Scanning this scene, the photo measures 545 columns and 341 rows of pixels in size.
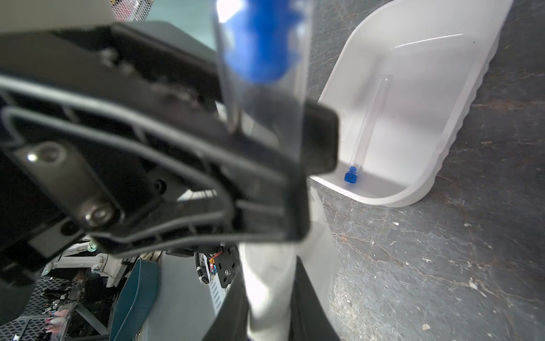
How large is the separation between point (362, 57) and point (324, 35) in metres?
0.207

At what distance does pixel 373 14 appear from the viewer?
27.2 cm

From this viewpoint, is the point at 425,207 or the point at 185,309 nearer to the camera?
the point at 425,207

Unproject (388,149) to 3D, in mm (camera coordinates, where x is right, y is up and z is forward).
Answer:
(164, 20, 259)

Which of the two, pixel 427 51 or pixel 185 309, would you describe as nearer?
pixel 427 51

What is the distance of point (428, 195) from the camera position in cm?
21.2

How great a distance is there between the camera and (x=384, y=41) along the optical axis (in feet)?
0.956

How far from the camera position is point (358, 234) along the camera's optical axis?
251 mm

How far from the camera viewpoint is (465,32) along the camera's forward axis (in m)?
0.229

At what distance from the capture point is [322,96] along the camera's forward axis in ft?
0.964

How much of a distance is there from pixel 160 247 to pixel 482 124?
300 millimetres

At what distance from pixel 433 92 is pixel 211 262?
516 mm

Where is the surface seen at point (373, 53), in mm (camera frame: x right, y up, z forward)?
(168, 165, 303)

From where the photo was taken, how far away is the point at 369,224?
0.807ft

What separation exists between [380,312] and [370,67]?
1.039 feet

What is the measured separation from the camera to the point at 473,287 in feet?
0.551

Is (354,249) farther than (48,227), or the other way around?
(354,249)

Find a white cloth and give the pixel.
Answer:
(271,280)
